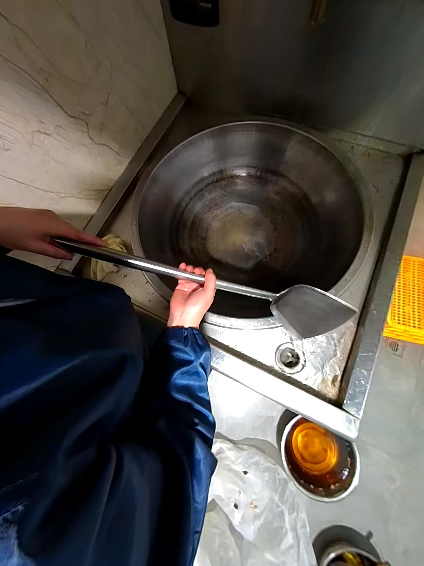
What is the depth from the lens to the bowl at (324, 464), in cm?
97.9
